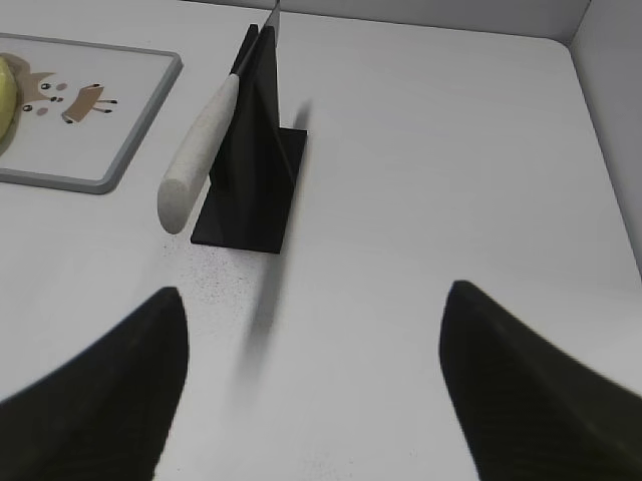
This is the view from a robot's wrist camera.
1. Is the stand located at [256, 161] within 1.3 inches of the gripper's line of approach? True or false?
false
2. How far in front of the tool tip does the stand located at [256, 161] sit along the gripper's pointing direction, ignoring sideways offset?
about 11.9 inches
